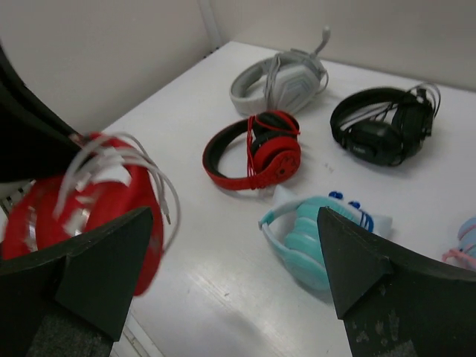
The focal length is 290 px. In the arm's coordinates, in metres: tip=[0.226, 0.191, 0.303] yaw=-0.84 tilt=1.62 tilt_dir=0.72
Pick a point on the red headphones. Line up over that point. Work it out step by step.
Red headphones: at (275, 149)
Spot straight below the gripper: (288, 348)
Error right in the image ≈ 0.013 m, after correcting for the viewing angle (in raw pixels, the point is left of the landing spot)
Error up in the image ≈ 0.261 m
Image right, in the arm's axes = (cos(yaw), sin(yaw)) = (cos(-0.84), sin(-0.84)) = (0.667, -0.745)
Image up, in the arm's axes = (-sin(yaw), cos(yaw)) = (0.745, 0.667)
Move = error right × image right + error up × image up = 0.013 × (0.667, -0.745) + 0.261 × (0.745, 0.667) = (0.203, 0.164) m
Goal = tip + move = (0.226, 0.191) + (0.203, 0.164) = (0.429, 0.355) m
Length of the move = √(0.203² + 0.164²) = 0.261 m
Lined up already (within 0.02 m)? 0.261 ≥ 0.02, so no
